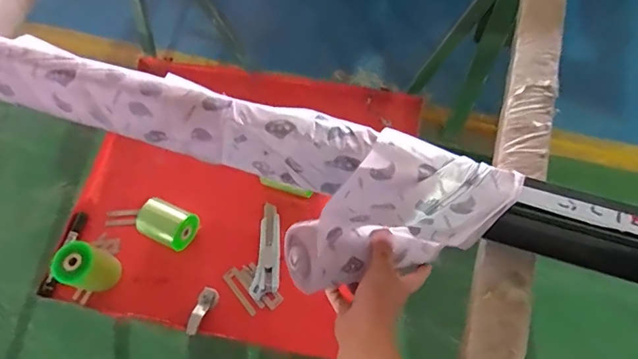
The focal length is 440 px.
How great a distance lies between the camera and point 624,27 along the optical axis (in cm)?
170.8

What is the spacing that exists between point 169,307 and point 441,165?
515 millimetres

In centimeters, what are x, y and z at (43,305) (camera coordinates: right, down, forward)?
(-85.1, 38.7, 136.8)

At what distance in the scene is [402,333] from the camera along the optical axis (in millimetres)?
1327

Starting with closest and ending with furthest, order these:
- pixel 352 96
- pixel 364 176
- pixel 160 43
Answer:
pixel 364 176 < pixel 352 96 < pixel 160 43

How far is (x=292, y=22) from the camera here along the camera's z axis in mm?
2065

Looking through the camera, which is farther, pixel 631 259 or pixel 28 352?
pixel 28 352

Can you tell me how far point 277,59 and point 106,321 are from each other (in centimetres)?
132.9

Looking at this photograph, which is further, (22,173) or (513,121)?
(22,173)

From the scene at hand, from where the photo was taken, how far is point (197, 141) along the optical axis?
471 millimetres

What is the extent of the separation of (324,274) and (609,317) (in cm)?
114.7

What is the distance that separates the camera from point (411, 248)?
1.842 feet

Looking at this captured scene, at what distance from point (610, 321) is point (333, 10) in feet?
5.147

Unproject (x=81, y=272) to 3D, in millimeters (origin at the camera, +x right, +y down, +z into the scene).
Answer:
(-347, 135, 648)

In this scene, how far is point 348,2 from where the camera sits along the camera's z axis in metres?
1.949

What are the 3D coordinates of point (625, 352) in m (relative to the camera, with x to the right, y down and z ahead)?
(0.827, 0.467, 1.198)

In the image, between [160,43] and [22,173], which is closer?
[22,173]

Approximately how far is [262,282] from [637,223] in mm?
476

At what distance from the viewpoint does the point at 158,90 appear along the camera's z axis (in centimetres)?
46.0

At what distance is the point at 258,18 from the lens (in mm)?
2138

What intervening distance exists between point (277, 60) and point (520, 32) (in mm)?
1610

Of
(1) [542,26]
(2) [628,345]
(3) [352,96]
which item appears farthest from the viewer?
(2) [628,345]

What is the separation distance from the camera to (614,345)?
122.5 centimetres
